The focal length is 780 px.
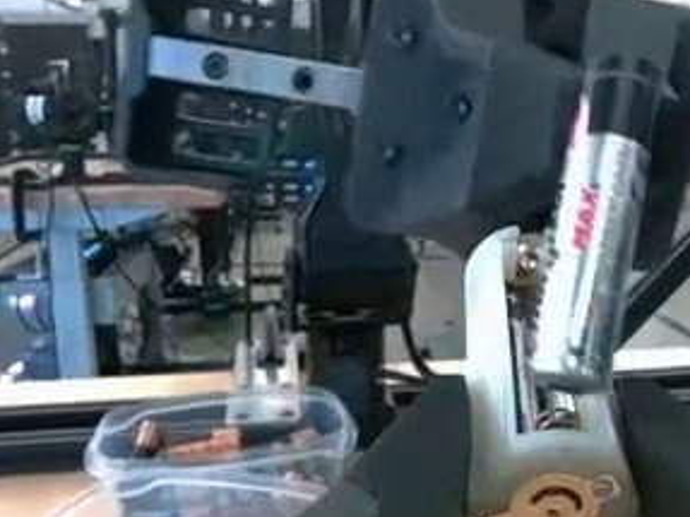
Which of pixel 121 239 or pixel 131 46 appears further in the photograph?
pixel 121 239

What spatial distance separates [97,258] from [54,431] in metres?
1.626

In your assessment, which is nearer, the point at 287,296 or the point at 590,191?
the point at 590,191

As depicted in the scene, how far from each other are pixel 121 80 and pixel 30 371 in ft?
6.951

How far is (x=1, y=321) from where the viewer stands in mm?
2230

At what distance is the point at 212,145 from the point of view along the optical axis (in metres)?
0.205

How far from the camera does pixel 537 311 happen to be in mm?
100

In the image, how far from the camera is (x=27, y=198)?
1828mm

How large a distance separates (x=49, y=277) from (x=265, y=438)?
1623 millimetres

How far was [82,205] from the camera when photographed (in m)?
1.870

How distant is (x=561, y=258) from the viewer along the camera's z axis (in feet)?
0.315

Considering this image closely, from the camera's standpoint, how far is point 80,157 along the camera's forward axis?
1.925 m

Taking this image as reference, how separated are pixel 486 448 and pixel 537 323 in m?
0.018

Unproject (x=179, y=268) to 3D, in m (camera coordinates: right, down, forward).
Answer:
(-0.536, 0.033, 2.697)

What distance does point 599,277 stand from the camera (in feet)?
0.305

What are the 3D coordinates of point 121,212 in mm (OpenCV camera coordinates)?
(-509, -105, 1914)

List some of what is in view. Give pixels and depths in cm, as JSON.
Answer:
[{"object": "battery", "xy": [592, 220], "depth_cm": 9.6}, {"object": "slim pale holder", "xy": [510, 378], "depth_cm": 9.3}]

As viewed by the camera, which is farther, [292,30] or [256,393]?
[256,393]
